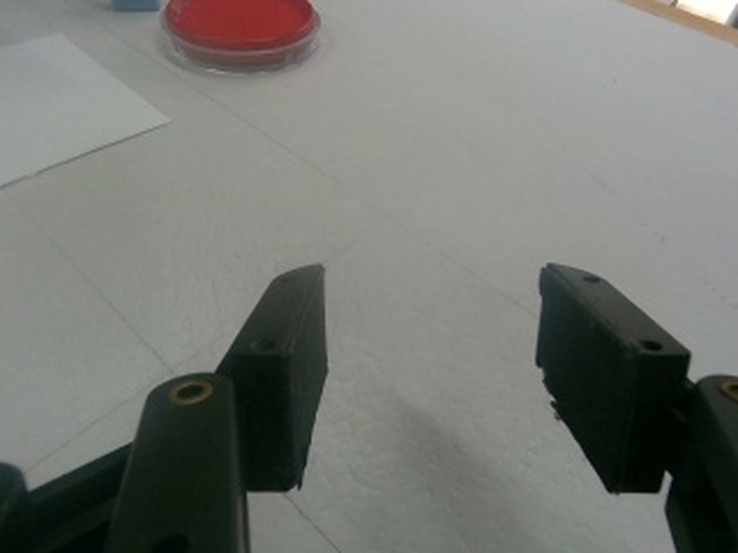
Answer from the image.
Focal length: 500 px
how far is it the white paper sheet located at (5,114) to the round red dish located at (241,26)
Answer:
0.112 m.
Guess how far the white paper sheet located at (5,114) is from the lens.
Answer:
0.212 m.
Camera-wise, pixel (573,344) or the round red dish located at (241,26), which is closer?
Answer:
Pixel (573,344).
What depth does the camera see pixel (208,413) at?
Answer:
0.062 m.
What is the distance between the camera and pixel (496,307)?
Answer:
0.163 m.
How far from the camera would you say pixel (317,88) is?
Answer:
0.242 m.
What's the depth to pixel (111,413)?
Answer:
0.132 m.
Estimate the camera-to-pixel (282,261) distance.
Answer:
0.170 m.
